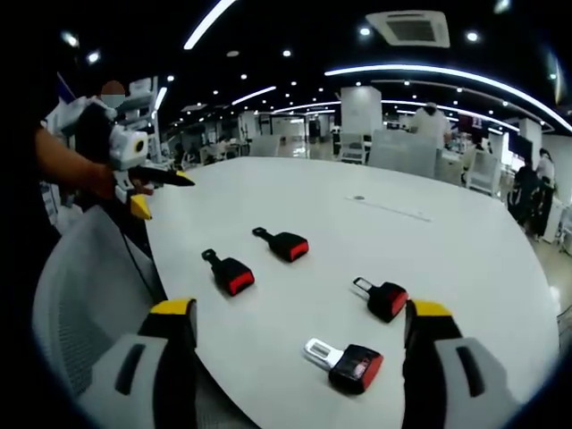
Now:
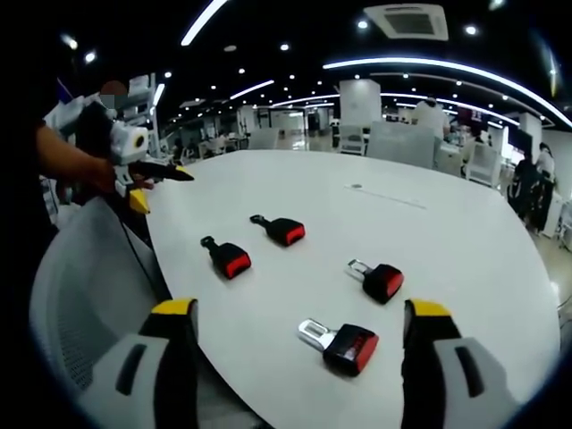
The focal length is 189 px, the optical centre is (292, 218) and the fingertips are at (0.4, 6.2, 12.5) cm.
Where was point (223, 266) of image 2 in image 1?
[226, 283]
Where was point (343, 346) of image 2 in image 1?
[349, 366]
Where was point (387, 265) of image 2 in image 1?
[392, 284]
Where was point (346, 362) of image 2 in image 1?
[351, 381]
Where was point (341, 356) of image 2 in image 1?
[346, 375]
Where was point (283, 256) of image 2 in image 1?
[287, 272]
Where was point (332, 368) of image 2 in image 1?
[338, 387]
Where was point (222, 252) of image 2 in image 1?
[224, 267]
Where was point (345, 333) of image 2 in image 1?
[351, 354]
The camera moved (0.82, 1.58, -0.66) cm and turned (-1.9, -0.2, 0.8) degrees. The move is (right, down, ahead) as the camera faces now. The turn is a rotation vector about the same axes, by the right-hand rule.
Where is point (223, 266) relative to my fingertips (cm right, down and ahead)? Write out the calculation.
In image 1: (226, 283)
Lens distortion: too large to triangulate
Depth ≈ 26.6 cm
Right of the camera ≈ -10.4 cm
Down from the camera ≈ 7.3 cm
Offset = (right, down, depth) − fingertips = (-10.4, 7.3, 26.6) − (0.4, 6.2, 12.5) = (-10.8, 1.1, 14.1) cm
Between the fingers? no
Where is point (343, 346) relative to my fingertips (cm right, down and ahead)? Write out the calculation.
In image 1: (349, 366)
Lens distortion: too large to triangulate
Depth ≈ 14.7 cm
Right of the camera ≈ 4.9 cm
Down from the camera ≈ 12.4 cm
Offset = (right, down, depth) − fingertips = (4.9, 12.4, 14.7) − (0.4, 6.2, 12.5) = (4.5, 6.2, 2.2) cm
Between the fingers? no
